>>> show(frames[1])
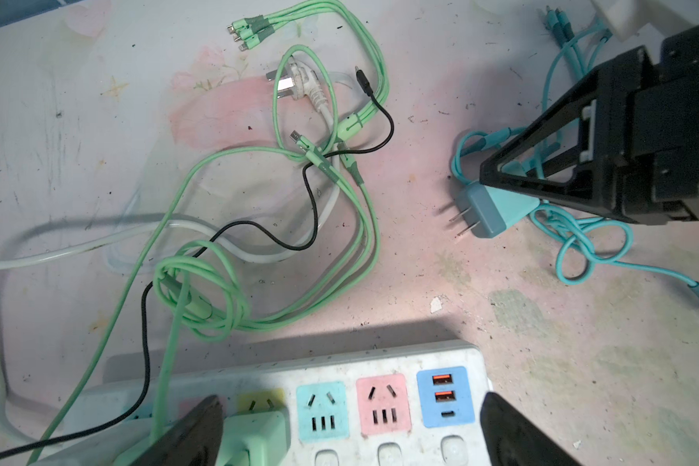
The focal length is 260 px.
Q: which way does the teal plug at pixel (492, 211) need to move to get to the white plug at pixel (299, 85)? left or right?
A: Left.
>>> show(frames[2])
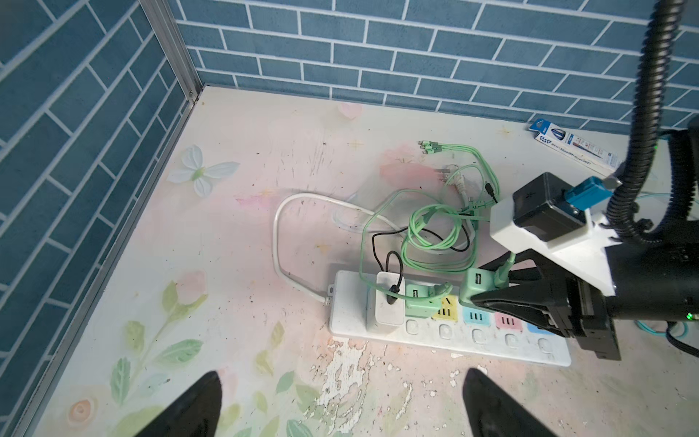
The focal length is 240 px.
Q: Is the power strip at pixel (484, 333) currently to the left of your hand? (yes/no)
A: No.
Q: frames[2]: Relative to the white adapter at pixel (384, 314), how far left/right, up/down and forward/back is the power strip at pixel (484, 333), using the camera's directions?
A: 13.7 cm right, 3.7 cm down and 5.5 cm forward.
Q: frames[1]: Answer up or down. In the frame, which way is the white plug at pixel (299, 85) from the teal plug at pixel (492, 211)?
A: Up.
